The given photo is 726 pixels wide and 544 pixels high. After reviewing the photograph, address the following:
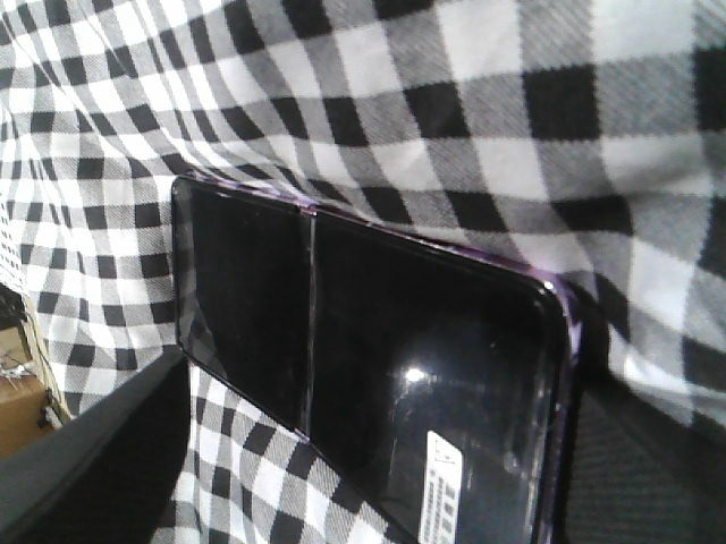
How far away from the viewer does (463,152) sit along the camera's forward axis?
0.086m

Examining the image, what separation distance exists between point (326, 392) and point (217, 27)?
0.098 metres

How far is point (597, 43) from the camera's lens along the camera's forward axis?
0.219 feet

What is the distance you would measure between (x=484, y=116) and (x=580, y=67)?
1.4 centimetres

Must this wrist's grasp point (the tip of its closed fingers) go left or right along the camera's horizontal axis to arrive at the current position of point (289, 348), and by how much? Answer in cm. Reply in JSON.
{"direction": "left", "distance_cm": 2.3}

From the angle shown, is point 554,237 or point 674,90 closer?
point 674,90

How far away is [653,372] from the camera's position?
85mm

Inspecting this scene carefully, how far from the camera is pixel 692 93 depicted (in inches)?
2.48

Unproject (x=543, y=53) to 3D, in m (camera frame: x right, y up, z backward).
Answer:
(0.023, 0.026, -0.071)

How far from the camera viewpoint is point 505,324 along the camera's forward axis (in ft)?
0.350

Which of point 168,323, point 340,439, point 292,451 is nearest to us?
point 340,439

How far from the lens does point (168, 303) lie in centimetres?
23.1

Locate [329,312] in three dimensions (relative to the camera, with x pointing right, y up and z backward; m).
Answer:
(-0.009, -0.015, -0.152)

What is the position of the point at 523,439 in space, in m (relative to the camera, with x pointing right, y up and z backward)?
(0.032, -0.037, -0.112)

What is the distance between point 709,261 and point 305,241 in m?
0.103

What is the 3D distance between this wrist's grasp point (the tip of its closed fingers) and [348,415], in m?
0.036

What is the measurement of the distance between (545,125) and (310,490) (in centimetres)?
13.7

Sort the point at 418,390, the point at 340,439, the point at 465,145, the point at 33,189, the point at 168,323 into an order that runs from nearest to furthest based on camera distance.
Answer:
the point at 465,145 < the point at 418,390 < the point at 340,439 < the point at 168,323 < the point at 33,189

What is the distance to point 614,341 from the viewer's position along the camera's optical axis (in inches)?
3.58

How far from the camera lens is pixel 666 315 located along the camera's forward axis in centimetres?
7.7

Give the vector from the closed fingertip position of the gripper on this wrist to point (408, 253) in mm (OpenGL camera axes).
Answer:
(10, 31, -2)

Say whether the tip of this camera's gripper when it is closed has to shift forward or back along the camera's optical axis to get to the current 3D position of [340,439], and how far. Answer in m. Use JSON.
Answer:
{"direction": "forward", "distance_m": 0.038}

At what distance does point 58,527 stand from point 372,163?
2.81 inches

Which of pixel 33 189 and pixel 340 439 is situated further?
pixel 33 189

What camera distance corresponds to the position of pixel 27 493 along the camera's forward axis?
0.217ft

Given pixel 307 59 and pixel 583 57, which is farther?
pixel 307 59

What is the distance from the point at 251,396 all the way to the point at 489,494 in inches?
3.99
